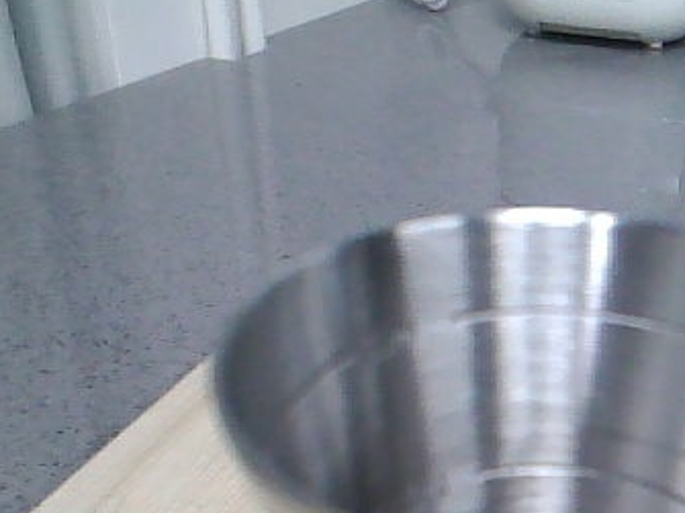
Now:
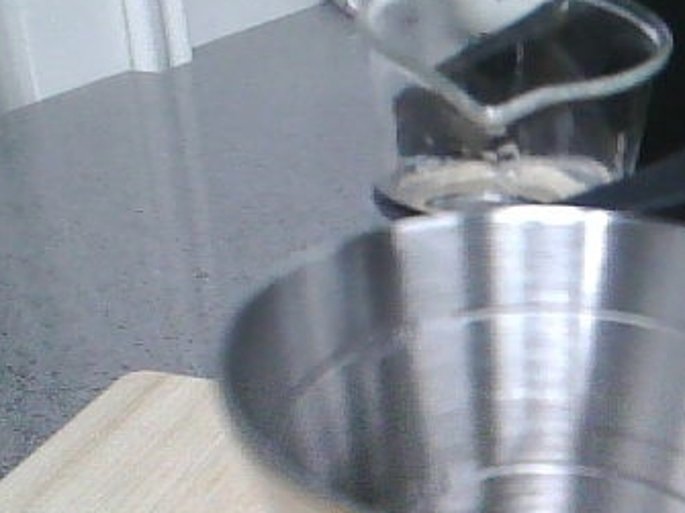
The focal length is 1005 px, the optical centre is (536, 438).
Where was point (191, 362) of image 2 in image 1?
hidden
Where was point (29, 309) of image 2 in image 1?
[121, 286]
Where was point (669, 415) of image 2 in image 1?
moved
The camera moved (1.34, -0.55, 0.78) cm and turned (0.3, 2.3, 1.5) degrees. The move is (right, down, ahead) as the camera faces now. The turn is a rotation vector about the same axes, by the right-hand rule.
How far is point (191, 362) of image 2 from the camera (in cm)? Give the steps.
Match in image 1: hidden, so can't triangulate
Depth by eye ≈ 42.0 cm
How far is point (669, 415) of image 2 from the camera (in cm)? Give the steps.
Match in image 1: it moved, so can't triangulate
Depth by eye ≈ 10.1 cm
